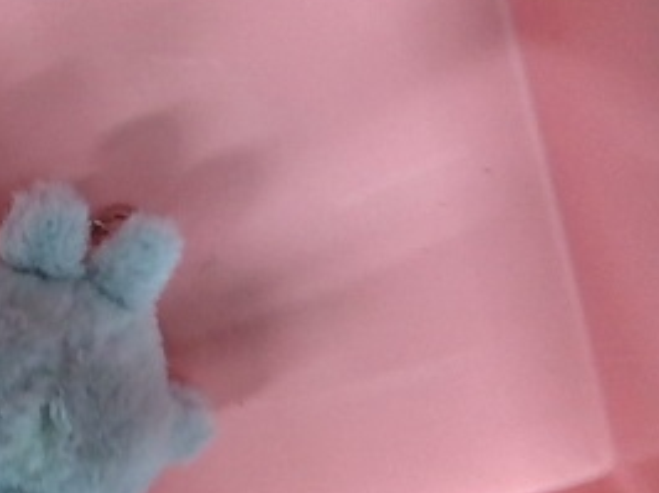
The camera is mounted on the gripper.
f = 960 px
Is the spot at [112, 474] more in the foreground than the spot at [414, 308]? Reply YES or NO.
YES
Which of the spot at [70, 281] or the spot at [372, 370] is the shorter distance from the camera?
spot at [70, 281]
Give the depth of the spot at [439, 236] relative to the camera. Use centimetres.
30.4
the depth at the spot at [437, 439] in centimetres?
34.1
Determine the distance from the spot at [70, 281] to the spot at [439, 236]. Use centimetres.
11.5
19 cm — is the spot at [533, 424] closer than that to the camera? Reply YES or NO.
NO
